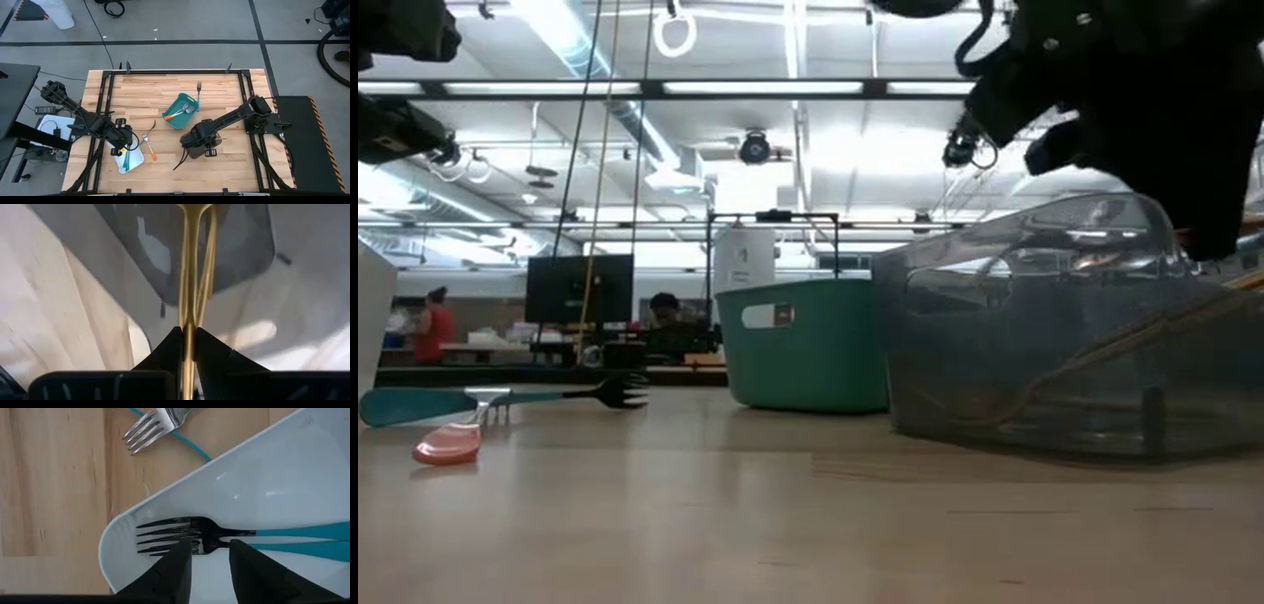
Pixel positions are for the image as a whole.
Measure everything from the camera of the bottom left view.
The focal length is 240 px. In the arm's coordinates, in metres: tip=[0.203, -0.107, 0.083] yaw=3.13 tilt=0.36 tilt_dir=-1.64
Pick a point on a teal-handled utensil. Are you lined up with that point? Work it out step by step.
Teal-handled utensil: at (177, 434)
Going straight down, the gripper lands at: (202, 534)
Error right in the image ~ -0.021 m
Error up in the image ~ 0.085 m
Image right, in the arm's axes = (cos(yaw), sin(yaw)) = (cos(3.13), sin(3.13)) = (-1.000, 0.012)
Image up, in the arm's axes = (-sin(yaw), cos(yaw)) = (-0.012, -1.000)
Move = error right * image right + error up * image up = -0.021 * (-1.000, 0.012) + 0.085 * (-0.012, -1.000) = (0.020, -0.085) m
Target = tip + move = (0.203, -0.107) + (0.020, -0.085) = (0.223, -0.192) m
Length of the move = sqrt(0.020**2 + (-0.085)**2) = 0.087 m
Lined up (within 0.02 m)? 0.087 >= 0.02, so no
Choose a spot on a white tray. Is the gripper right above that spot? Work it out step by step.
White tray: at (307, 473)
Going straight down, the gripper lands at: (202, 534)
Error right in the image ~ 0.091 m
Error up in the image ~ 0.053 m
Image right, in the arm's axes = (cos(yaw), sin(yaw)) = (cos(3.13), sin(3.13)) = (-1.000, 0.012)
Image up, in the arm's axes = (-sin(yaw), cos(yaw)) = (-0.012, -1.000)
Move = error right * image right + error up * image up = 0.091 * (-1.000, 0.012) + 0.053 * (-0.012, -1.000) = (-0.092, -0.052) m
Target = tip + move = (0.203, -0.107) + (-0.092, -0.052) = (0.111, -0.159) m
Length of the move = sqrt((-0.092)**2 + (-0.052)**2) = 0.106 m
Lined up (within 0.02 m)? 0.106 >= 0.02, so no
